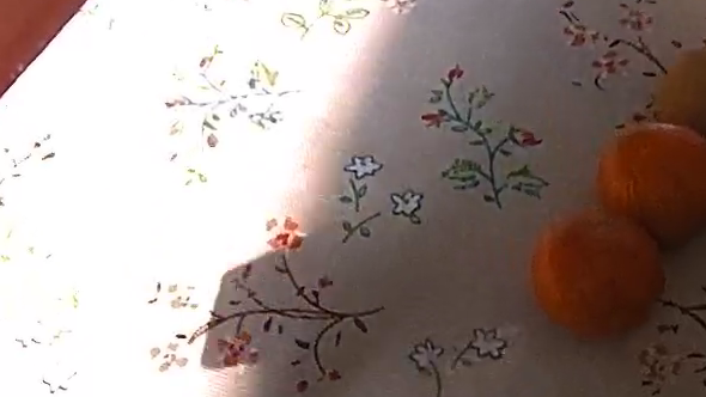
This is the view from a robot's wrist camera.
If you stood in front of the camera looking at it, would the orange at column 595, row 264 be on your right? no
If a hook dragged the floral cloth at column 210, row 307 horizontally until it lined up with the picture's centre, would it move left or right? right
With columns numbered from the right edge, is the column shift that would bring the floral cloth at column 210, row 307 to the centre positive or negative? negative
